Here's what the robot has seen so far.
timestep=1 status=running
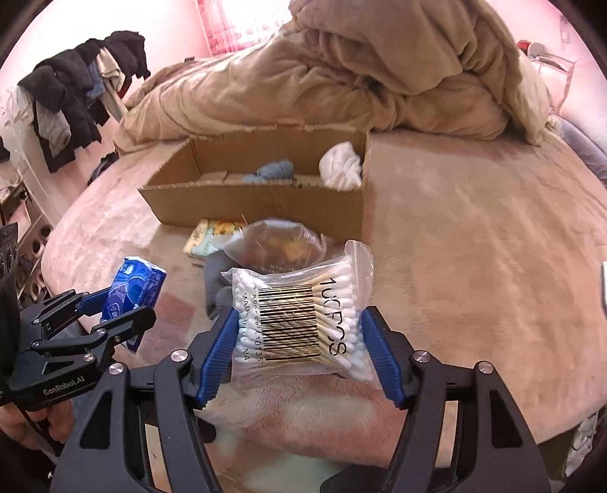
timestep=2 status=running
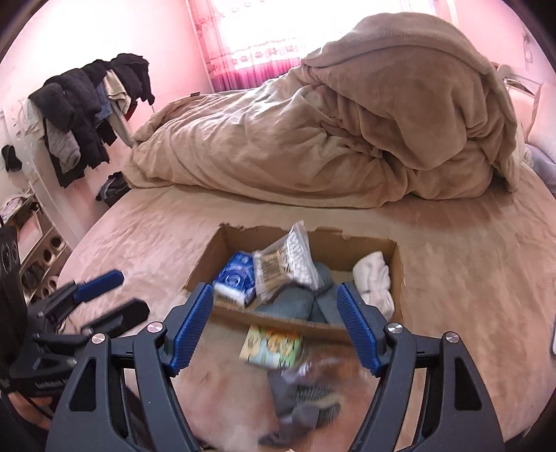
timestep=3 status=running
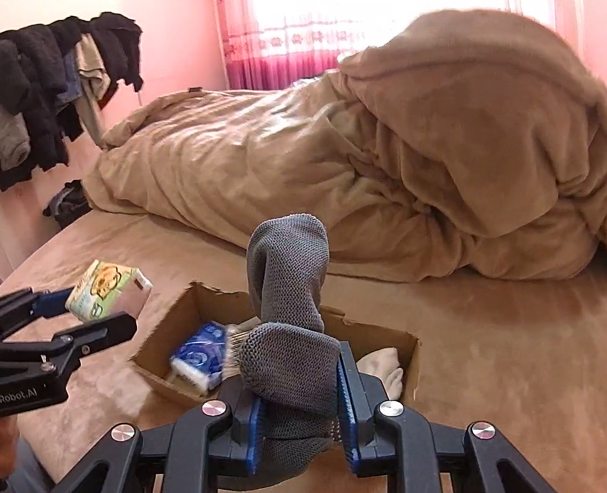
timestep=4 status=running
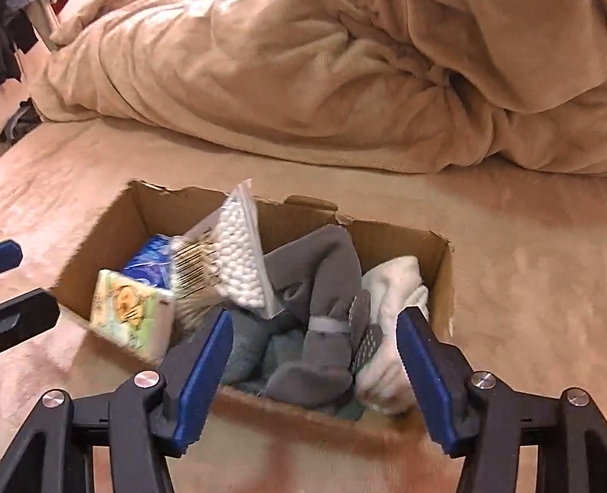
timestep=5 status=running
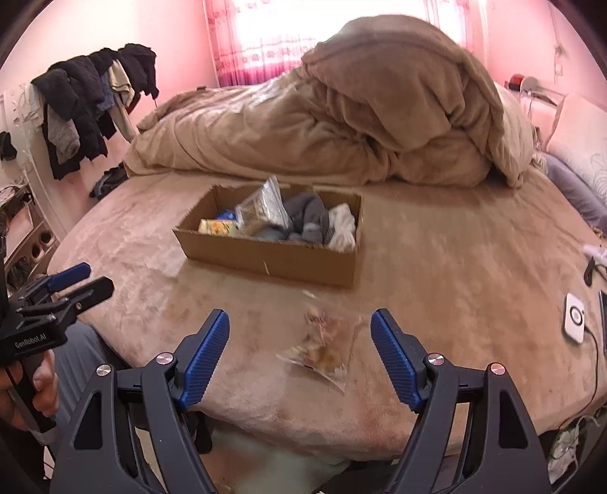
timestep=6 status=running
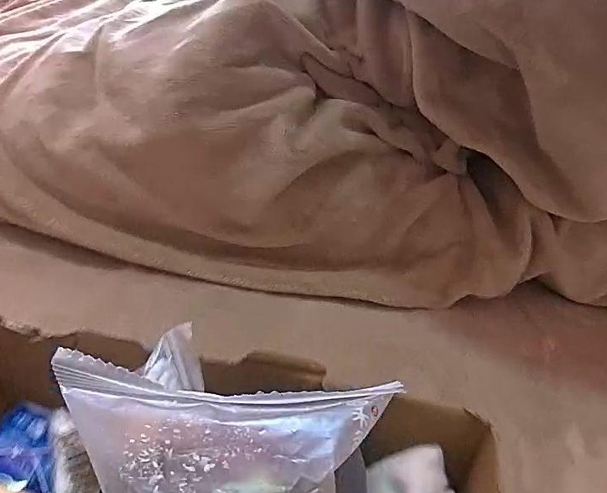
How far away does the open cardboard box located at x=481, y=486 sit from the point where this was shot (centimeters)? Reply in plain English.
The depth is 18.4 cm.
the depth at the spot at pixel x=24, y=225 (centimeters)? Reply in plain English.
The spot at pixel x=24, y=225 sits about 41.8 cm away.
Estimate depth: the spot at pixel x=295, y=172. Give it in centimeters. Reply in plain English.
34.3 cm or so.
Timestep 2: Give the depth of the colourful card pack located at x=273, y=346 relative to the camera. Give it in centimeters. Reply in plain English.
I'd say 21.6 cm.
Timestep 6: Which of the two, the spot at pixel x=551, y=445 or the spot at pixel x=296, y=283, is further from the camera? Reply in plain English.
It's the spot at pixel x=296, y=283.
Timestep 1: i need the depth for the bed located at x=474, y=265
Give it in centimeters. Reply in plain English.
Close to 17.4 cm.
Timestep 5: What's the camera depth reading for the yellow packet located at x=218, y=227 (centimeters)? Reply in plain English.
Around 31.9 cm.
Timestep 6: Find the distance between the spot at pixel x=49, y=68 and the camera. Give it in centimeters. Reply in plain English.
About 39.8 cm from the camera.
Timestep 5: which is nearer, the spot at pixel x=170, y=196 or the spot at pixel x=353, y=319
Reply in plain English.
It's the spot at pixel x=353, y=319.
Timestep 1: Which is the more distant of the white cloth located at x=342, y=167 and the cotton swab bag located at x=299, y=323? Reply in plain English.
The white cloth is further away.
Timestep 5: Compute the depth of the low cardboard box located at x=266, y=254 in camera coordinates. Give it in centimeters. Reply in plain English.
About 28.1 cm from the camera.
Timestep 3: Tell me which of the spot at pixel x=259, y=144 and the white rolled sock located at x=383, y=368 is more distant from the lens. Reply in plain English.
The spot at pixel x=259, y=144 sits farther back.
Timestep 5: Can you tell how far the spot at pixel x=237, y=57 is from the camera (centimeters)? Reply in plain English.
About 209.5 cm.
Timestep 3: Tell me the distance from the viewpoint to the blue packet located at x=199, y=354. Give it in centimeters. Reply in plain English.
About 29.9 cm from the camera.
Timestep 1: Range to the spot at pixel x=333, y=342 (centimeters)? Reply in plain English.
10.3 cm from the camera.
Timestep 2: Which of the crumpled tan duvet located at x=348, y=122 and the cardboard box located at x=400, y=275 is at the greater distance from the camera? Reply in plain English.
The crumpled tan duvet, it's more distant.
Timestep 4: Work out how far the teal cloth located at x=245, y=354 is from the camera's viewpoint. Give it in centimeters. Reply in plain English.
It's roughly 19.1 cm from the lens.
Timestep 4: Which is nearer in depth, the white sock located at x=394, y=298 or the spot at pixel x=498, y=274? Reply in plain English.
The nearer one is the white sock located at x=394, y=298.
